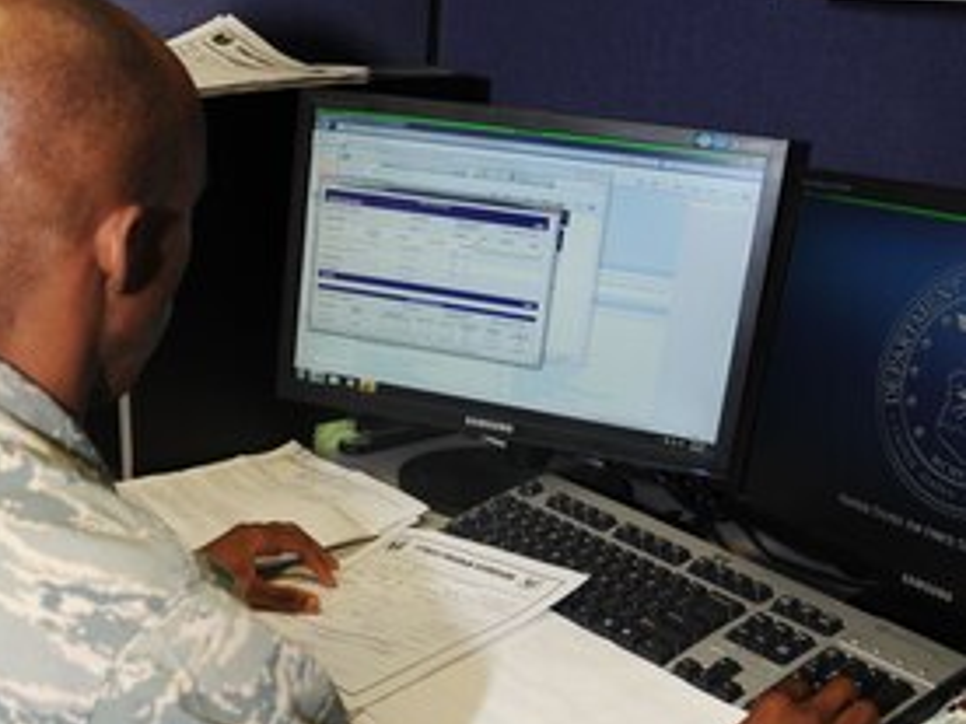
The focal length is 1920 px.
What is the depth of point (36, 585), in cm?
94.2
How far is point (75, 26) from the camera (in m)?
1.044
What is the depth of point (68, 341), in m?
1.070
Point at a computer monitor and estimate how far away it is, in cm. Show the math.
Location: (526, 281)
Edge pixels: (288, 257), (757, 306)
Size in pixels = √((757 - 288)² + (306 - 257)²) = 472 px
Physical size ≈ 38.6 cm
Distance from the camera = focal length · physical size / size in pixels = 1920 · 38.6 / 472 = 157.0 cm
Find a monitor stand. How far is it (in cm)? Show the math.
Location: (467, 473)
Edge pixels: (400, 484), (547, 459)
Size in pixels = √((547 - 400)² + (484 - 459)²) = 149 px
Physical size ≈ 13.4 cm
Distance from the camera = focal length · physical size / size in pixels = 1920 · 13.4 / 149 = 172.7 cm
